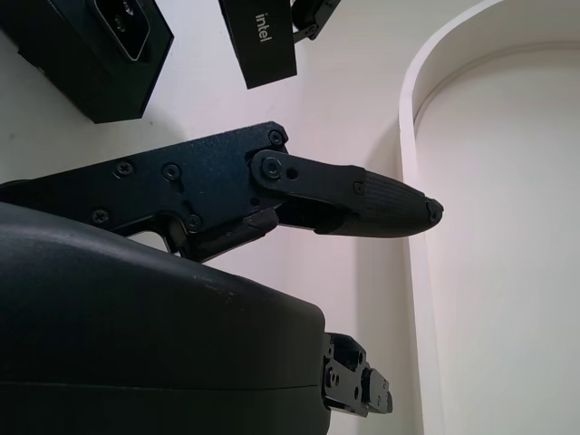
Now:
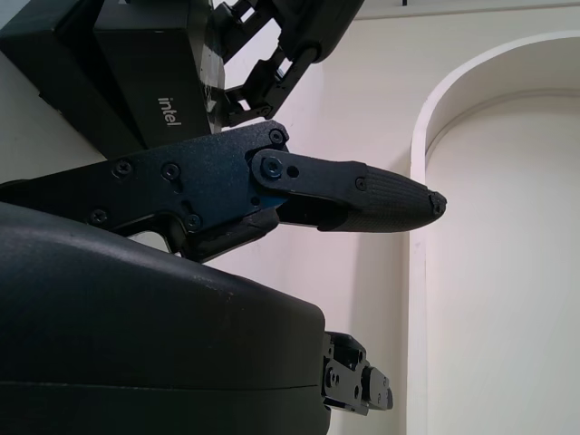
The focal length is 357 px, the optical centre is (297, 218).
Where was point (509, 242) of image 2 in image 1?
[506, 197]
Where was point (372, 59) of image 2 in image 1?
[353, 33]
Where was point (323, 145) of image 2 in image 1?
[312, 123]
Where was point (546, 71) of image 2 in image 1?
[527, 24]
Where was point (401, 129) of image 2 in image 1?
[388, 99]
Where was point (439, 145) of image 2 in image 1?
[427, 110]
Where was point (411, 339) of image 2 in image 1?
[418, 298]
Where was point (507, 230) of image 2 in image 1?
[503, 186]
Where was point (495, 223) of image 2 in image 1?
[490, 180]
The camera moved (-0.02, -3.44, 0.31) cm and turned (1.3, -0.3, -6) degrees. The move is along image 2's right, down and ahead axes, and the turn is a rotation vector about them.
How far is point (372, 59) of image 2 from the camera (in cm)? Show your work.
Match in image 1: (353, 33)
Lens distortion: small
With the camera's turn undone = (353, 33) rotated by (-1.3, 0.3, 6) degrees = (373, 50)
Shift in y = 50 − 59 = -9 px, too small to triangulate
Estimated depth ≈ 125.6 cm
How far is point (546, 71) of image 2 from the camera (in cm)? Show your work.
Match in image 1: (527, 24)
Lens distortion: small
With the camera's turn undone = (527, 24) rotated by (-1.3, 0.3, 6) degrees = (546, 59)
Shift in y = 59 − 71 = -12 px
Pixels from centre = 59 − 218 = -159 px
Depth = (focal length × move down − pixels from centre × move ahead) ÷ shift = (357 × (-3.44) − (-159) × 0.31) ÷ (-12) = (-1228.08 − (-49.29)) ÷ (-12) = -1178.79 ÷ (-12) = 98.2 cm
